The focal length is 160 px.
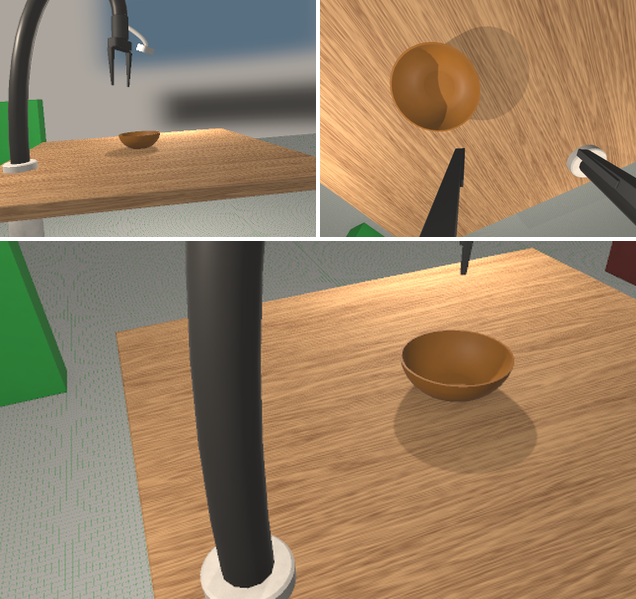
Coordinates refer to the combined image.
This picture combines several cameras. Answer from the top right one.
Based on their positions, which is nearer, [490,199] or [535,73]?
[535,73]

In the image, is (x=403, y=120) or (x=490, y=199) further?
(x=490, y=199)

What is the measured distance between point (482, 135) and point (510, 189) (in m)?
0.196

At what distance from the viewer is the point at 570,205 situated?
1612 millimetres

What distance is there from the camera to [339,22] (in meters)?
0.261

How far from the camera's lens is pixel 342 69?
28.7cm

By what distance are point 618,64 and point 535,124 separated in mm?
195

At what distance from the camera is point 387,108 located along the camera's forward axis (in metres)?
0.322

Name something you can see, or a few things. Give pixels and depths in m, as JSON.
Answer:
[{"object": "bowl", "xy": [434, 86], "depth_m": 0.312}]

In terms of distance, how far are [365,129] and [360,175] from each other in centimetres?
13.4

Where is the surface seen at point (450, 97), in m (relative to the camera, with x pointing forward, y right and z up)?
(0.323, -0.056, 0.042)

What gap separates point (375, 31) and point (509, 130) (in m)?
0.318

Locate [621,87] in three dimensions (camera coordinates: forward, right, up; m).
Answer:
(0.358, 0.304, 0.065)

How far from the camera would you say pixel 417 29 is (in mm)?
277

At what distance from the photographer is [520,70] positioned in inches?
12.71

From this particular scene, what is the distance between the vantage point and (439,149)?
37.1cm

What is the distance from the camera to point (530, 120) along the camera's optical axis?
366 mm
